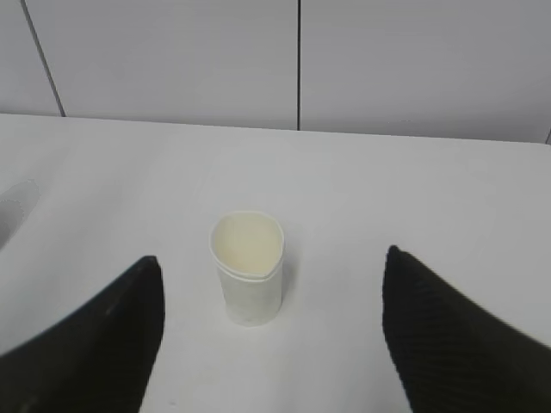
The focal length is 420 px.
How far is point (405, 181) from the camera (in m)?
0.556
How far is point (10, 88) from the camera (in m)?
0.723
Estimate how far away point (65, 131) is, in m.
0.679
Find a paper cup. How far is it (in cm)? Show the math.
Pixel: (247, 241)
Edge pixels: (247, 212), (247, 325)
Span in pixels = 325 - 212 = 113 px
True span ≈ 10.5 cm
Depth = focal length · true span / span in pixels = 420 · 10.5 / 113 = 39.0 cm
